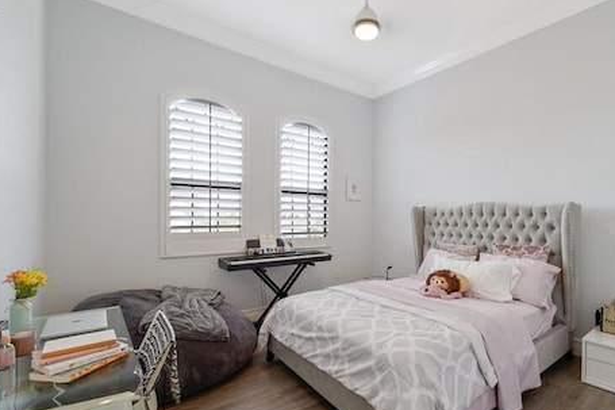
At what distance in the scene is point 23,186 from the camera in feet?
7.34

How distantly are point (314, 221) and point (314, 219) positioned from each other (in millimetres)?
19

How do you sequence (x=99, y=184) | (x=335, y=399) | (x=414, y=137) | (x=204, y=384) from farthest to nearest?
1. (x=414, y=137)
2. (x=99, y=184)
3. (x=204, y=384)
4. (x=335, y=399)

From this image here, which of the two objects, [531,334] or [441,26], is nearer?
[531,334]

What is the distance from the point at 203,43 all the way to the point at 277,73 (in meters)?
0.89

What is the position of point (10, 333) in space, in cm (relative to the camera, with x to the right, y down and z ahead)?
(-120, 54, 148)

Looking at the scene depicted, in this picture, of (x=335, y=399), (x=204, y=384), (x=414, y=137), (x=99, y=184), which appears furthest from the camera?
(x=414, y=137)

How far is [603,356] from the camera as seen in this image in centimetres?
207

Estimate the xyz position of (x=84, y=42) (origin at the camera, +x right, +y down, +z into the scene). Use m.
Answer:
(-1.95, -1.45, 3.26)

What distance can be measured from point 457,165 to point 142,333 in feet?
11.9

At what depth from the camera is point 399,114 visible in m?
4.66

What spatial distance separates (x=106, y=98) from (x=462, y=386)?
12.3ft

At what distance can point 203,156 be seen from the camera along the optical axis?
374cm

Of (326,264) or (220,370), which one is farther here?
(326,264)

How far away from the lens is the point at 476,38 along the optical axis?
11.4 feet

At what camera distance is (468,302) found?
2415 millimetres

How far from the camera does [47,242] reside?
3058 millimetres

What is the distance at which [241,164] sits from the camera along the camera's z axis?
3.95m

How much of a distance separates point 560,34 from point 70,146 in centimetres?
465

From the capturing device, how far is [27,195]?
2.36 m

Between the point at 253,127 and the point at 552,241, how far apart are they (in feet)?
11.3

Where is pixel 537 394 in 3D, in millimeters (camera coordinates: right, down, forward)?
(1719, 1411, 2077)
